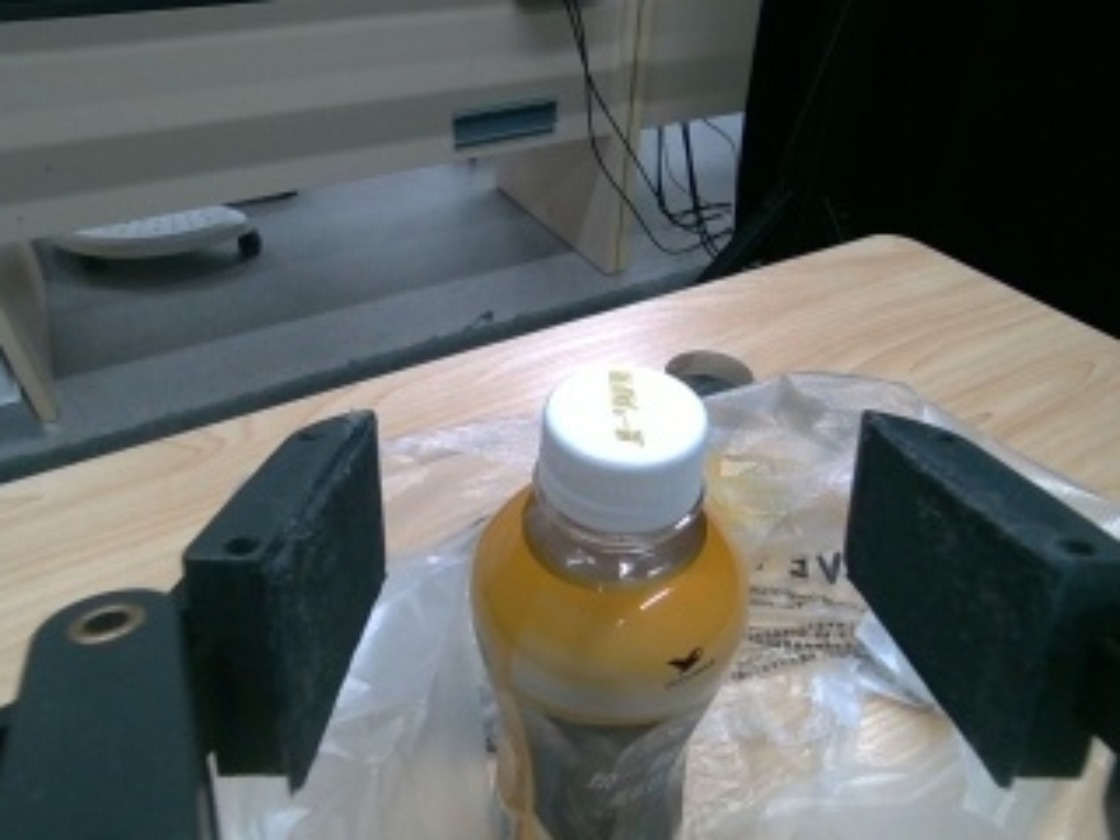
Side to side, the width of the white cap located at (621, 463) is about three centimetres.
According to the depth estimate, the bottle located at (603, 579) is fourteen centimetres from the camera.
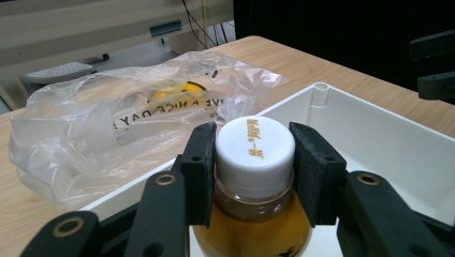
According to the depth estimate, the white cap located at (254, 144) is nine centimetres from the camera.
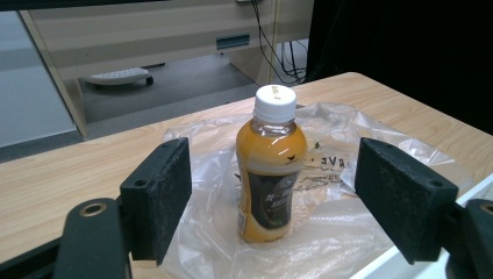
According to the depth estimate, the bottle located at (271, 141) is nineteen centimetres from the camera.
